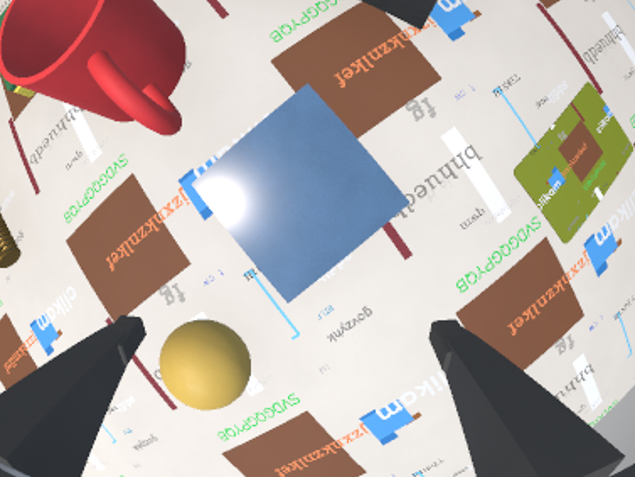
(1) Could you work out the distance between the tile located at (298, 192) and the ball located at (204, 364)?
(A) 4.6 cm
(B) 16.5 cm
(C) 8.7 cm
(D) 31.2 cm
Solution: C
(2) Checking: how far is the mug located at (110, 31) from the card located at (575, 162)?
(A) 23.3 cm
(B) 16.3 cm
Solution: A
(3) Need to know if the ball located at (204, 364) is further from the camera than the spot at pixel (379, 64).
(A) Yes
(B) No
Solution: B
